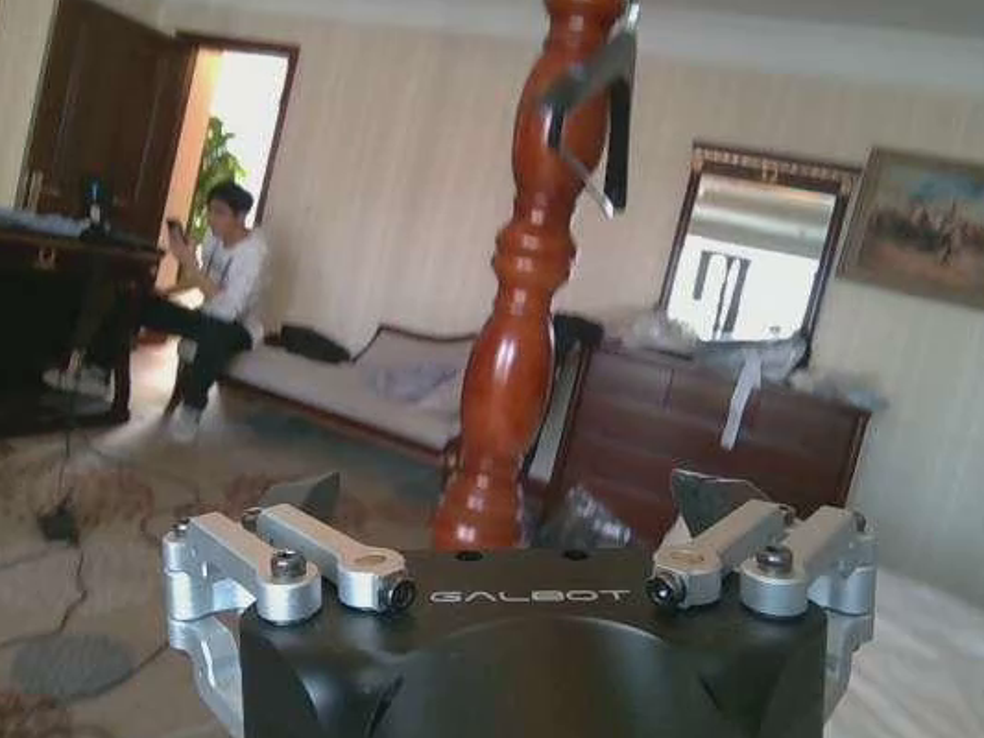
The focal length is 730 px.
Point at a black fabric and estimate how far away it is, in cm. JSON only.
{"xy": [300, 338], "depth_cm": 399.4}
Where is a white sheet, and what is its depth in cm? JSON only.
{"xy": [951, 678], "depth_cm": 109.1}
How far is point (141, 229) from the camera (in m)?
4.56
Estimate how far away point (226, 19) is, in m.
4.46
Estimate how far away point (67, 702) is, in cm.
148.4
